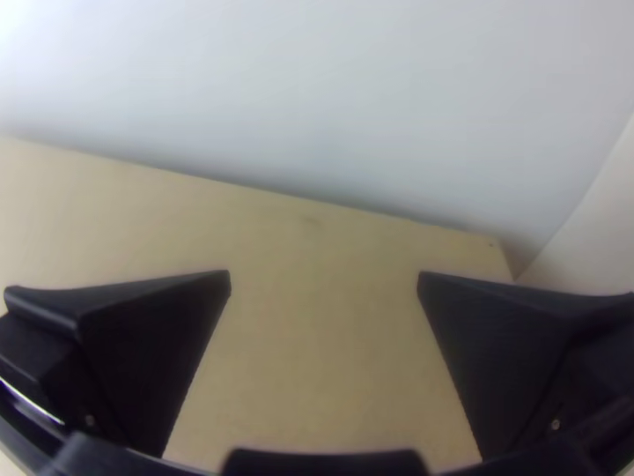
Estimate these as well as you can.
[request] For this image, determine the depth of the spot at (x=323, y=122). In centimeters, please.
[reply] 45 centimeters
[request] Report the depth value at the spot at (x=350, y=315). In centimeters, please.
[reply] 31 centimeters
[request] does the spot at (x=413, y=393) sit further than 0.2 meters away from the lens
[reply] yes
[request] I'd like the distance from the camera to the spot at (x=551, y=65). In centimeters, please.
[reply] 31 centimeters
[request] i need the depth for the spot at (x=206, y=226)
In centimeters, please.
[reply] 35 centimeters
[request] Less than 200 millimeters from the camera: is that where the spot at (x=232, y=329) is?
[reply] no
